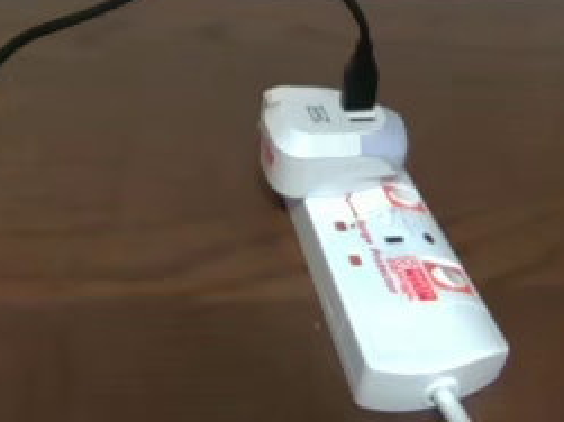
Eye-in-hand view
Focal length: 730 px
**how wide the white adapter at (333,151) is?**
~2.8 inches

